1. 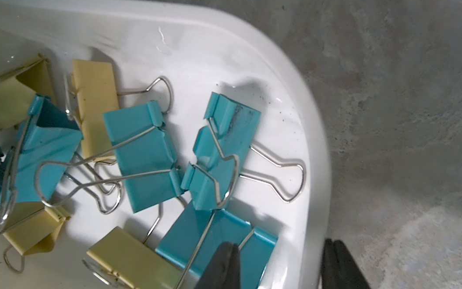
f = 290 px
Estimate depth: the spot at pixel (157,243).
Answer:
0.183m
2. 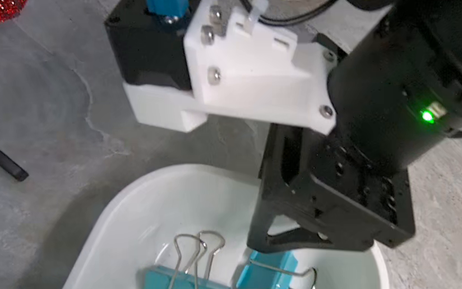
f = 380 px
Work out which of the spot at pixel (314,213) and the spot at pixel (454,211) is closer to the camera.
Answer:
the spot at pixel (314,213)
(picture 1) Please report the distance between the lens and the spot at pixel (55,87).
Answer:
0.200m
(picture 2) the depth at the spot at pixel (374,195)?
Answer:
0.160m
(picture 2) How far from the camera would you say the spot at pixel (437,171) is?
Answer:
0.300m
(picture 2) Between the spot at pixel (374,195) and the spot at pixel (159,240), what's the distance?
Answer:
0.155m
